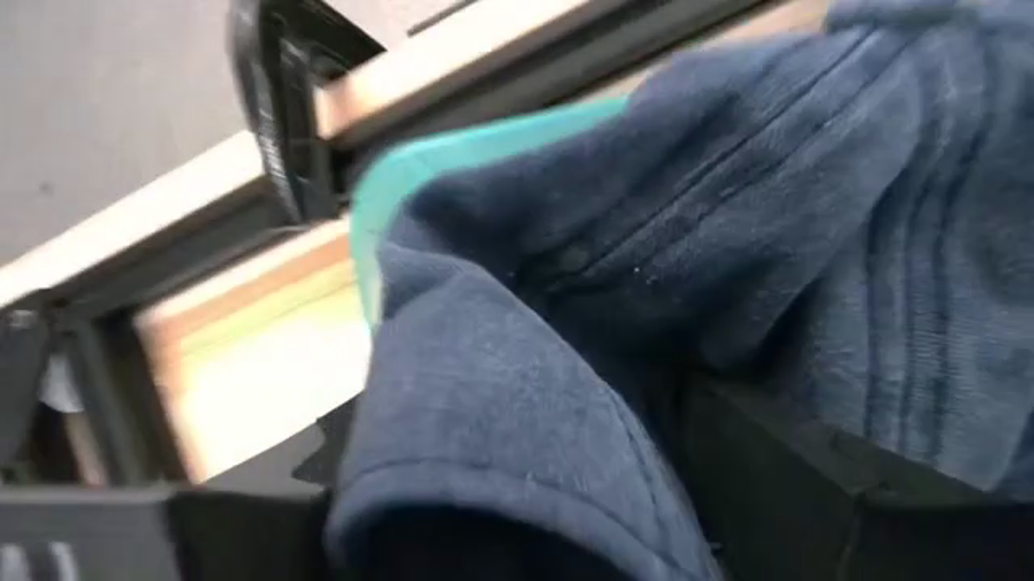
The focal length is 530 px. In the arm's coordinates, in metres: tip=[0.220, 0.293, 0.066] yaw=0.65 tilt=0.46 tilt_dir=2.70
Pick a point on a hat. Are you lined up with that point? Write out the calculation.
Hat: pixel (485, 420)
Going straight down, the gripper lands at: (569, 386)
Error right in the image ~ -0.004 m
Error up in the image ~ 0.001 m
Image right, in the arm's axes = (cos(yaw), sin(yaw)) = (cos(0.65), sin(0.65)) = (0.796, 0.605)
Image up, in the arm's axes = (-sin(yaw), cos(yaw)) = (-0.605, 0.796)
Move = error right * image right + error up * image up = -0.004 * (0.796, 0.605) + 0.001 * (-0.605, 0.796) = (-0.004, -0.002) m
Goal = tip + move = (0.220, 0.293) + (-0.004, -0.002) = (0.216, 0.291) m
Distance to move = sqrt((-0.004)**2 + (-0.002)**2) = 0.004 m
Lined up (within 0.02 m)? 0.004 < 0.02, so yes
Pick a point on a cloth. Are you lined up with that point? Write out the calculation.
Cloth: pixel (533, 372)
Going straight down, the gripper lands at: (569, 386)
Error right in the image ~ 0.000 m
Error up in the image ~ 0.006 m
Image right, in the arm's axes = (cos(yaw), sin(yaw)) = (cos(0.65), sin(0.65)) = (0.796, 0.605)
Image up, in the arm's axes = (-sin(yaw), cos(yaw)) = (-0.605, 0.796)
Move = error right * image right + error up * image up = 0.000 * (0.796, 0.605) + 0.006 * (-0.605, 0.796) = (-0.004, 0.005) m
Goal = tip + move = (0.220, 0.293) + (-0.004, 0.005) = (0.216, 0.298) m
Distance to move = sqrt((-0.004)**2 + 0.005**2) = 0.006 m
Lined up (within 0.02 m)? 0.006 < 0.02, so yes
